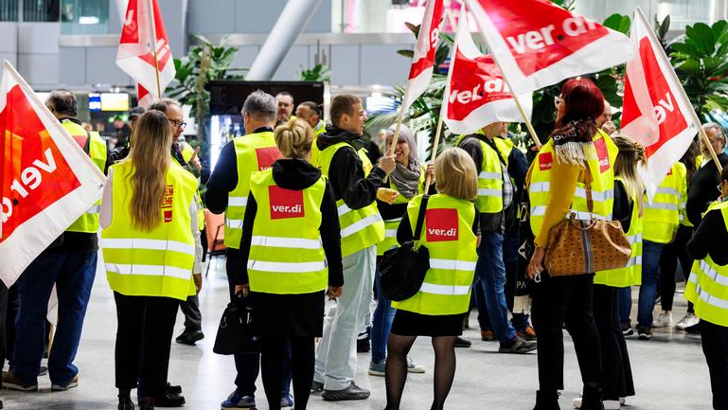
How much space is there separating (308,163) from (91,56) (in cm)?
1974

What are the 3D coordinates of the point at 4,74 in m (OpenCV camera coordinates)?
(-1.94, -0.71, 6.36)

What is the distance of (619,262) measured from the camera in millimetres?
5909

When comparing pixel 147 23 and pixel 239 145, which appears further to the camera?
pixel 147 23

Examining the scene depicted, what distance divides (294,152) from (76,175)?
122 cm

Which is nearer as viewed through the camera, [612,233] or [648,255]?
[612,233]

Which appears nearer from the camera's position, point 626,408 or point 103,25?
point 626,408

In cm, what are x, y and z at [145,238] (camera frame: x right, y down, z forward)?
(-111, 17, 600)

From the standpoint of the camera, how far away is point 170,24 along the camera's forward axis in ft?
78.0

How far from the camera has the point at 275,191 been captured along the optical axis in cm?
594

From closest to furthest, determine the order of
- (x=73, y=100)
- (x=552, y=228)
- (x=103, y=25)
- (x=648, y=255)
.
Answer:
1. (x=552, y=228)
2. (x=73, y=100)
3. (x=648, y=255)
4. (x=103, y=25)

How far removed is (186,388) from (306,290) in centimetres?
161

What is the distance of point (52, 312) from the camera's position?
25.9 feet

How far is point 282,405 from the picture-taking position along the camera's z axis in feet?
21.3

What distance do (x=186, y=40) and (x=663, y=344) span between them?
646 inches

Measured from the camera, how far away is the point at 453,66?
8.36 metres

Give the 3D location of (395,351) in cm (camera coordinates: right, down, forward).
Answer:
(16, 77, 616)

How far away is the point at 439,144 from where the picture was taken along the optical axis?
463 inches

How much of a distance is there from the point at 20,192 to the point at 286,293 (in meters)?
1.54

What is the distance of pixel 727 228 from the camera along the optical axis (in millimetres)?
6109

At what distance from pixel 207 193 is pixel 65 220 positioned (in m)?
0.78

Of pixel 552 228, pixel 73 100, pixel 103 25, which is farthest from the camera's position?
pixel 103 25

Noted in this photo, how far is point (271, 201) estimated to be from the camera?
5.95 metres
